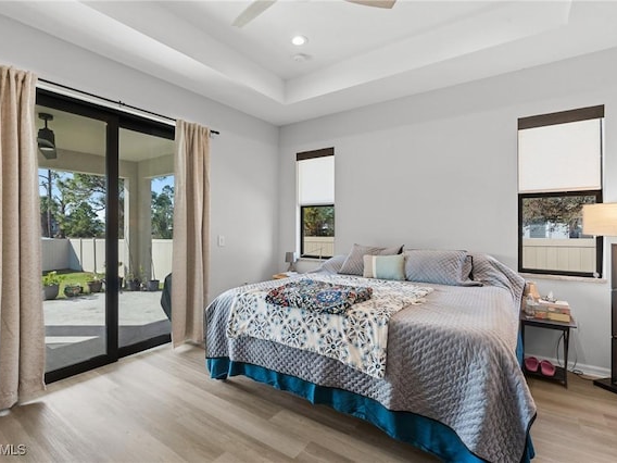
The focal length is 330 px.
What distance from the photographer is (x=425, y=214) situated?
3554 millimetres

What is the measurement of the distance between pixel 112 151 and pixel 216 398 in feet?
7.40

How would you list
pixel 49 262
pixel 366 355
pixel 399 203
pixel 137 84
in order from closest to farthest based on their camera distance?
pixel 366 355, pixel 49 262, pixel 137 84, pixel 399 203

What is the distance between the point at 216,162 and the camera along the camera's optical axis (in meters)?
3.74

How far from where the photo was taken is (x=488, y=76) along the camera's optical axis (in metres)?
3.19

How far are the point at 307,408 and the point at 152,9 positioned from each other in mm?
3109

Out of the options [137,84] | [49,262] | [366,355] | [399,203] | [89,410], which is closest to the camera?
[366,355]

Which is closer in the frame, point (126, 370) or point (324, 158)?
point (126, 370)

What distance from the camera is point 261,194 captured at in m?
4.38

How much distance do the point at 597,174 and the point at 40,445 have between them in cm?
438

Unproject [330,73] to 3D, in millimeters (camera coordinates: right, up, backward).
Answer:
(233, 1677, -3474)

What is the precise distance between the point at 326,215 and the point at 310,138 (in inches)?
41.9

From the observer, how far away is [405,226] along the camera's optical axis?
3.67 m

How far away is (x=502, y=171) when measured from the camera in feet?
10.4

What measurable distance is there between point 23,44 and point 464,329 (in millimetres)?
3388

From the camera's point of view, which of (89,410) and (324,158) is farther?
(324,158)

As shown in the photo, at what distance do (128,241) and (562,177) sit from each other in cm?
401

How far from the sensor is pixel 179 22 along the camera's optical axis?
2635 millimetres

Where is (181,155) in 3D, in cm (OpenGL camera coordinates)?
(-127, 76, -324)

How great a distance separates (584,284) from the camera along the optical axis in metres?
2.85

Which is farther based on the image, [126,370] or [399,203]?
[399,203]

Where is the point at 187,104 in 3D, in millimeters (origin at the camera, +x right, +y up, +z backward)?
(-1282, 1337, -3411)

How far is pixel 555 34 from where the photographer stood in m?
2.52
